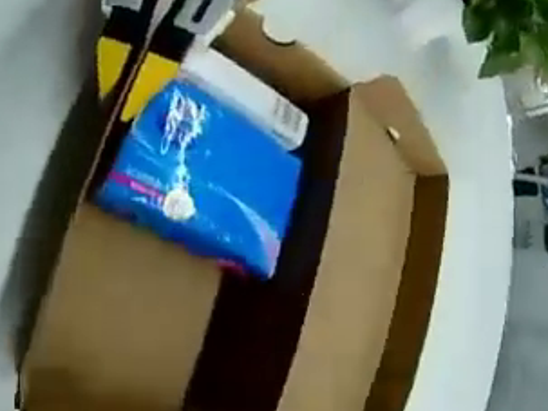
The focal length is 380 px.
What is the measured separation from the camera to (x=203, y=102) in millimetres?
254

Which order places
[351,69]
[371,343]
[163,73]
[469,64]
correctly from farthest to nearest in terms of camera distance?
[469,64]
[351,69]
[371,343]
[163,73]

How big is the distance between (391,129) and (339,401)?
242 millimetres

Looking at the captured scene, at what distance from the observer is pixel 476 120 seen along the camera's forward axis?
0.745m

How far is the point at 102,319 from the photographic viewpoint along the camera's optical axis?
0.788 ft

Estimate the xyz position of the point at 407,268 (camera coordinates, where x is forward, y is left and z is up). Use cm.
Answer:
(37.0, -13.8, -5.8)

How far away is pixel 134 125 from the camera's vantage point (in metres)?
0.221

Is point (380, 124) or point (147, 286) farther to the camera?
point (380, 124)

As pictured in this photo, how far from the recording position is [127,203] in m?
0.219

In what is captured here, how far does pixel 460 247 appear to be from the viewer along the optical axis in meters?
0.600

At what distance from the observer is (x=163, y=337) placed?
0.876ft

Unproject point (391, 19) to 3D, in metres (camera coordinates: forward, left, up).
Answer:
(0.577, -0.214, 0.320)

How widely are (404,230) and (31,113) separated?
1.141ft

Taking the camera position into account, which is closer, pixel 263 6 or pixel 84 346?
pixel 84 346

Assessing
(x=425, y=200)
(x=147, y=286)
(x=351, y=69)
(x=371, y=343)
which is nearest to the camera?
(x=147, y=286)

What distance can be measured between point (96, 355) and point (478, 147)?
782mm

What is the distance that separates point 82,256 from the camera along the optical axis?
0.784 ft

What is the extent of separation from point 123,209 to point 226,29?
16.0cm

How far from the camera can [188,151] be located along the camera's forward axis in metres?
0.240

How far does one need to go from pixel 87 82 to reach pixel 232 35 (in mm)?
118

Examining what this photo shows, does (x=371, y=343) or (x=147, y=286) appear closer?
(x=147, y=286)

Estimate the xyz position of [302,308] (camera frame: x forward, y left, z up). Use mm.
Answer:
(245, -20, -67)

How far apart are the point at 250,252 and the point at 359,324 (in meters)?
0.117
